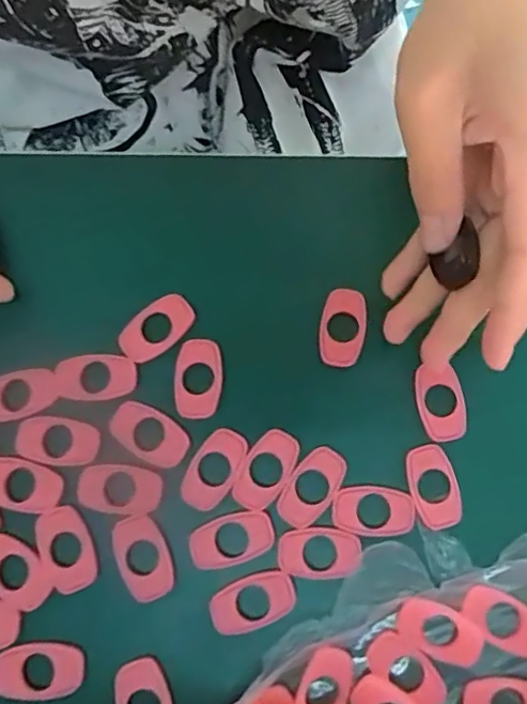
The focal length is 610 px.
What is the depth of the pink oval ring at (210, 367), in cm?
25.0
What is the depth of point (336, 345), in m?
0.25
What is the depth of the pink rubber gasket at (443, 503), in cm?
24.2
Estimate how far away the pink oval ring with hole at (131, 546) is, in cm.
23.7
